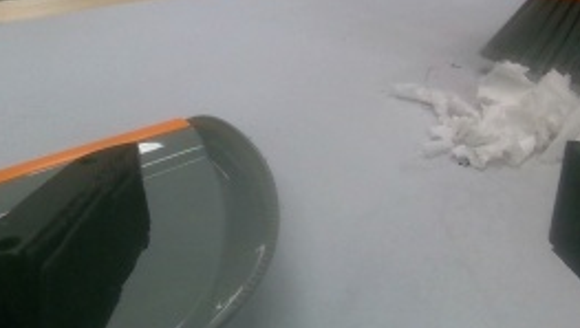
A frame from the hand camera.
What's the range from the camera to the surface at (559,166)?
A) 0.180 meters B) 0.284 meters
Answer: B
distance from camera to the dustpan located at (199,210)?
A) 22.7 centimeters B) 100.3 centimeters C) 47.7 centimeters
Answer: A
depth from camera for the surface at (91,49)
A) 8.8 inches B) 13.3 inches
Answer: B
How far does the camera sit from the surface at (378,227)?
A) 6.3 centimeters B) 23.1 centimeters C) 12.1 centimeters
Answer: B
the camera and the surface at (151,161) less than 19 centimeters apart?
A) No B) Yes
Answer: A
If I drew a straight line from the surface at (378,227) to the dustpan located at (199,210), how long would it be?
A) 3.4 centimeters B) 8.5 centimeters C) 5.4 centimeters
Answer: B
